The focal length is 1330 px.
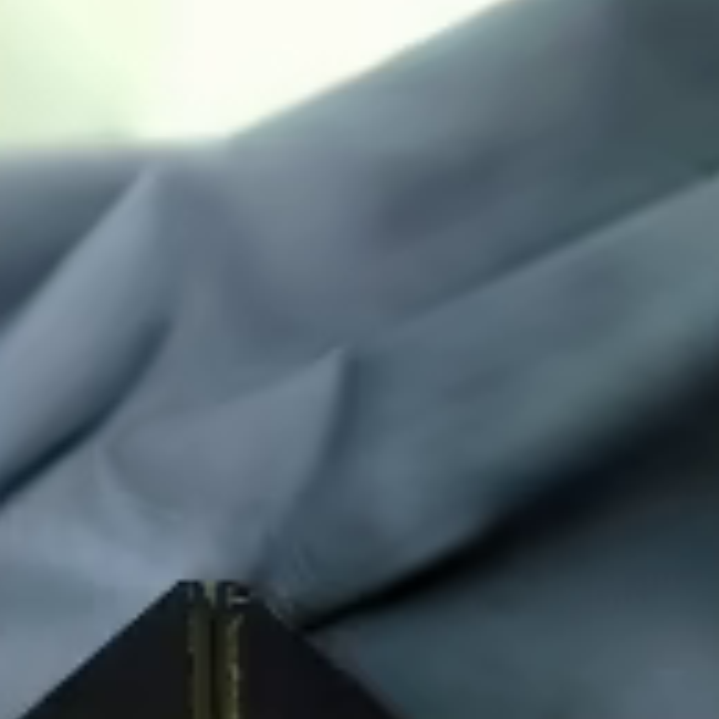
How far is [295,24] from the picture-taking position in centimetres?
20.8

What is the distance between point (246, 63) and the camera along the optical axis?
0.205 metres

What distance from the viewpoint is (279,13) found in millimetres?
206

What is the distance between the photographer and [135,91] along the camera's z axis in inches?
7.63

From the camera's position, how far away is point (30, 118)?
18.3 cm

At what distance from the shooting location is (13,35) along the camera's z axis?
179 mm

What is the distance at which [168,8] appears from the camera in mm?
196

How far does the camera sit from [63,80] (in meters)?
0.186
